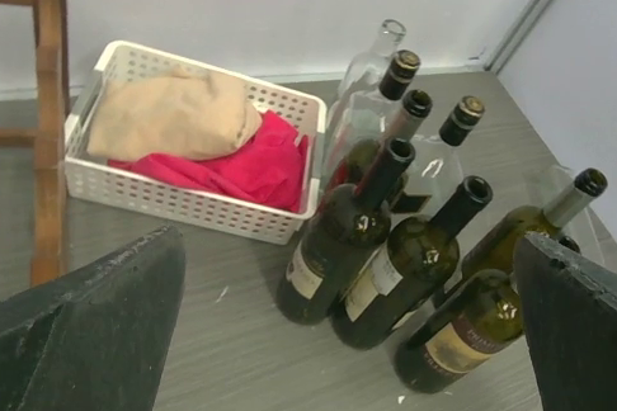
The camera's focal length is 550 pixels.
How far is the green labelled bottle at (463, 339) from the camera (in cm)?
53.4
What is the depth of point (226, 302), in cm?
63.8
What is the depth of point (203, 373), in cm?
58.2
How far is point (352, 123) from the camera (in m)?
0.63
